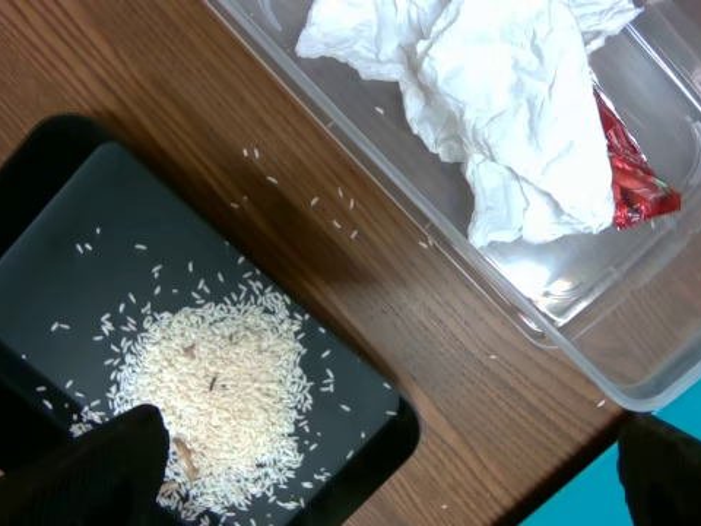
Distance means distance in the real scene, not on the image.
- dist the point at <231, 123> to the point at <343, 177>: 7.5cm.
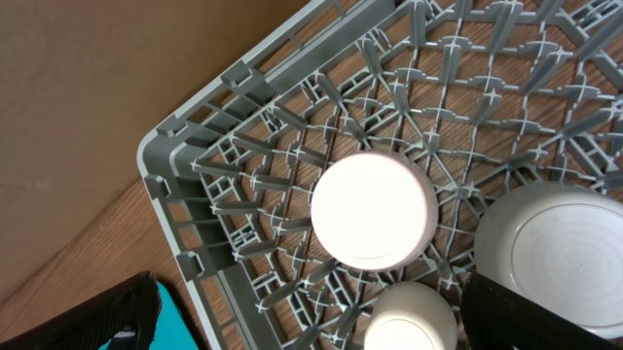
- dist the point at <574, 307> to the point at <165, 248>: 45.2cm.
